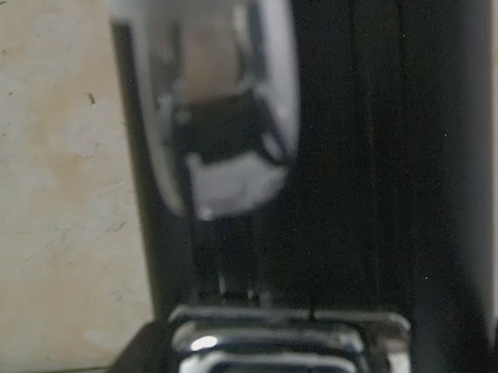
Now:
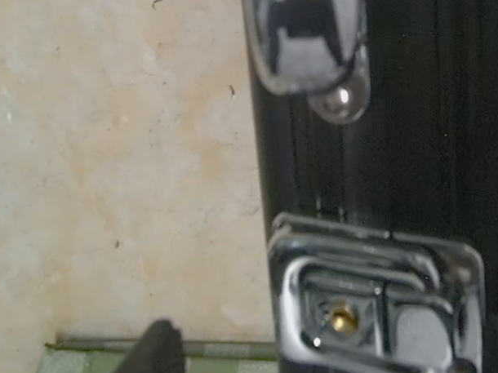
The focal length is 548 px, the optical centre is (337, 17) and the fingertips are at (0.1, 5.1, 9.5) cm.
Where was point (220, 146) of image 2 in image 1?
[78, 159]
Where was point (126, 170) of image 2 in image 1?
out of view
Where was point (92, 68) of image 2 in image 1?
out of view
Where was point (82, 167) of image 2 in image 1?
out of view
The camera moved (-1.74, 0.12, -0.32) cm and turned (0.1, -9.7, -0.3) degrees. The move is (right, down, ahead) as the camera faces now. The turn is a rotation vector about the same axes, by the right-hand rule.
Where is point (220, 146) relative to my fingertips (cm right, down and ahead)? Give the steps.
In image 1: (78, 159)
Lens distortion: small
With the camera's turn undone = (78, 159) rotated by (-0.1, 9.7, 0.3) degrees = (183, 150)
Parallax in x = 183 - 220 = -37 px
Pixels from centre = 183 - 337 = -154 px
Depth = (focal length · move right - pixels from centre · move ahead) / parallax = (548 · (-1.74) - (-154) · (-0.32)) / (-37) = (-953.52 - 49.28) / (-37) = -1002.8 / (-37) = 27.1 cm
Right of the camera ≈ -5.8 cm
Down from the camera ≈ 5.9 cm
From the fingertips = (right, down, depth) - fingertips = (-5.8, 5.9, 27.1) - (0.1, 5.1, 9.5) = (-5.9, 0.8, 17.6) cm
Is that point where the fingertips would close? no
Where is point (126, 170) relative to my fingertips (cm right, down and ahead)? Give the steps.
In image 1: out of view, so can't triangulate
Depth ≈ 25.3 cm
Right of the camera ≈ -9.7 cm
Down from the camera ≈ 6.5 cm
From the fingertips = (right, down, depth) - fingertips = (-9.7, 6.5, 25.3) - (0.1, 5.1, 9.5) = (-9.8, 1.4, 15.8) cm
Is that point where the fingertips would close? no
